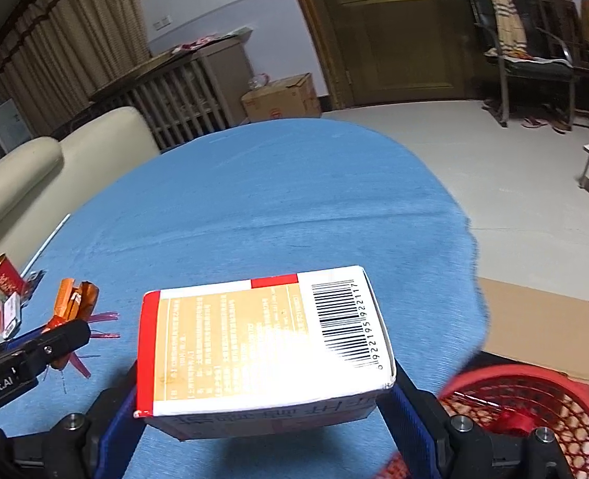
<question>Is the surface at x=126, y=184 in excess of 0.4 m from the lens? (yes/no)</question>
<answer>Yes</answer>
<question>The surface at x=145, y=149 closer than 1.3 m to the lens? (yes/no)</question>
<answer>Yes</answer>
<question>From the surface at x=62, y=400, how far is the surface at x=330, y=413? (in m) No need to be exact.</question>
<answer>0.32 m</answer>
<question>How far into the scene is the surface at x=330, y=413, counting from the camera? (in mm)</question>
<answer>97 mm</answer>
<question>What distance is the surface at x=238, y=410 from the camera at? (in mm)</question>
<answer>82 mm</answer>
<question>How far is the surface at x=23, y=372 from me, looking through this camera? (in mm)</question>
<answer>103 mm</answer>
